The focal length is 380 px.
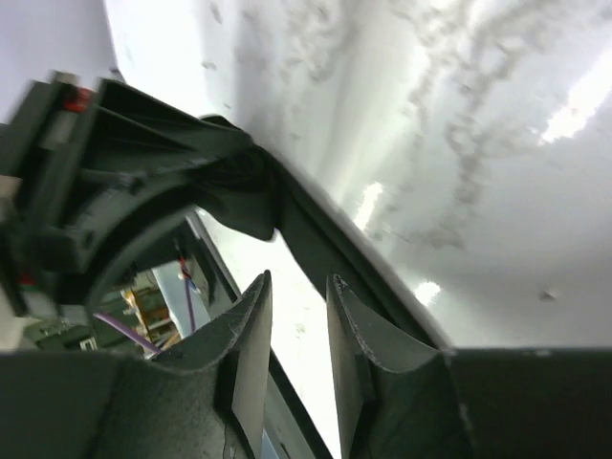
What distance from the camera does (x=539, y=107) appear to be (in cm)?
8.4

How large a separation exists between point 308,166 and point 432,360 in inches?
5.74

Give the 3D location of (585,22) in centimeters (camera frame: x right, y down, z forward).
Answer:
(5.5, -4.1, 7.2)

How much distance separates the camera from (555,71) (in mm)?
79

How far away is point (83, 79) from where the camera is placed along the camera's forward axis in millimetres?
570

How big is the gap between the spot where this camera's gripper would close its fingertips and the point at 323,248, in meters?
0.032

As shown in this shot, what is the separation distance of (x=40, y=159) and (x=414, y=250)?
15.1cm

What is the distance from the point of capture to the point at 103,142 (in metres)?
0.174

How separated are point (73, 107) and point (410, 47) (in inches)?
6.00

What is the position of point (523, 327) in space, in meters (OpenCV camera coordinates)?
(0.062, 0.027, 0.105)

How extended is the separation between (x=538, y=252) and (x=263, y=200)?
13.0 cm

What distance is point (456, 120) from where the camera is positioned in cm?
10.2

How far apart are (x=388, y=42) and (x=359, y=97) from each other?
0.022m

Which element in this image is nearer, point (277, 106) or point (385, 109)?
point (385, 109)

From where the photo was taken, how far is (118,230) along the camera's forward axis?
177 mm

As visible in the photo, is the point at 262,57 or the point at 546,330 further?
the point at 262,57

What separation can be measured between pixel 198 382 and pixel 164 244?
41.9 centimetres

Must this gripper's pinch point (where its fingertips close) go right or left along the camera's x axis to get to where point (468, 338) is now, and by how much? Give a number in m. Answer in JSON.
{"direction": "right", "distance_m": 0.056}

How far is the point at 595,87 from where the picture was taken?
0.242ft

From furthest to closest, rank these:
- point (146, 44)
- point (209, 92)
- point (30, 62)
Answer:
point (30, 62)
point (146, 44)
point (209, 92)

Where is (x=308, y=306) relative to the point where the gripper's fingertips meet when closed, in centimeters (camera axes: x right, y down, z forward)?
(0.5, 2.5, 7.8)

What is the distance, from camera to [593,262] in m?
0.084

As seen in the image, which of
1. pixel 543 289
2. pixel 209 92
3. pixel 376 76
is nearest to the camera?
pixel 543 289

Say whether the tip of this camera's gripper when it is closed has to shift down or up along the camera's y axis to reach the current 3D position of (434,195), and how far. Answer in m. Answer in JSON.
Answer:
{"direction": "up", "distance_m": 0.032}

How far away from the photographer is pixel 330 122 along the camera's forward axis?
151 mm

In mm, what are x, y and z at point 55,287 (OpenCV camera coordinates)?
(-100, 23, 149)
